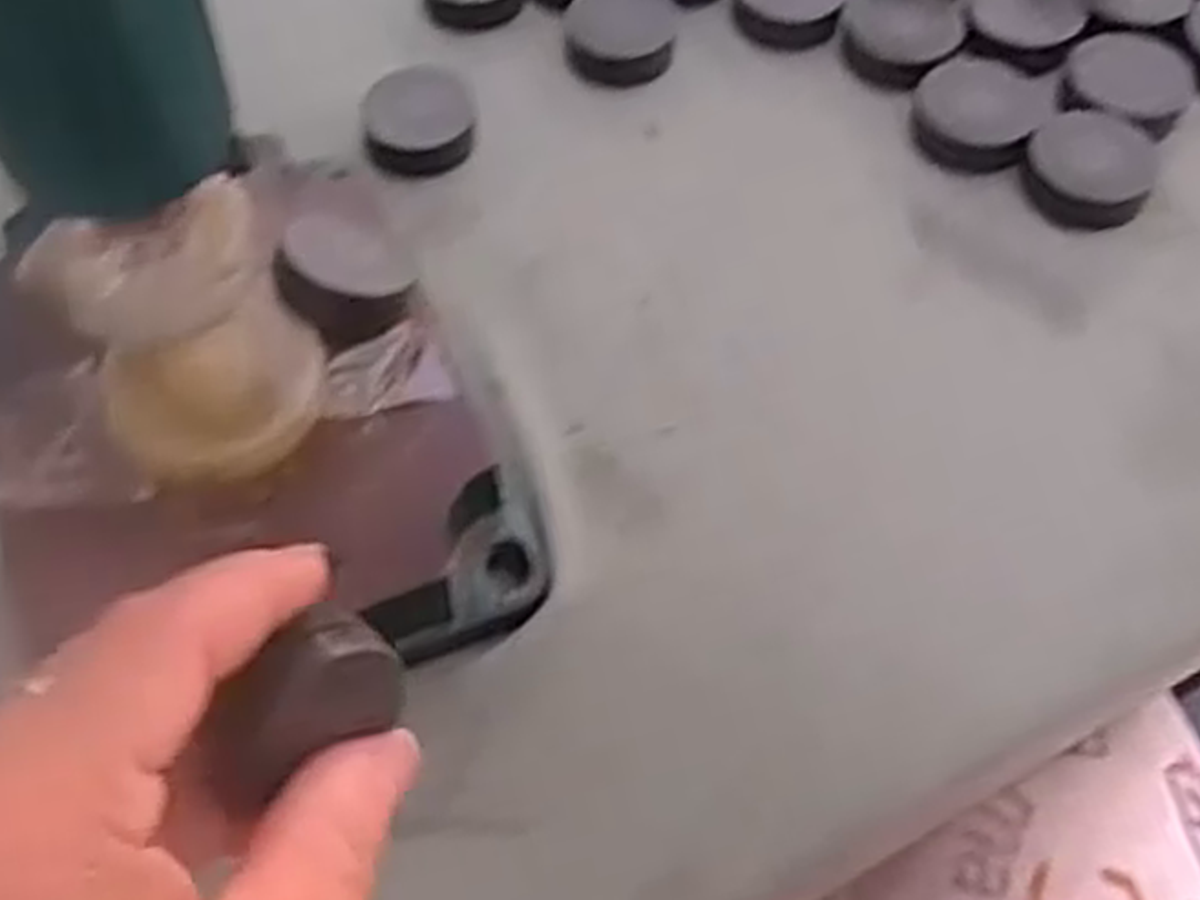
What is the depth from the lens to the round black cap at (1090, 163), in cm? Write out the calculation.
Edges: (1021, 170), (1158, 170)
True span parallel to the image plane ≈ 3.8 cm
Span in the image = 1158 - 1021 = 137 px
Focal length ≈ 1440 px
Distance from the camera = focal length * true span / span in the image = 1440 * 3.8 / 137 = 39.9 cm
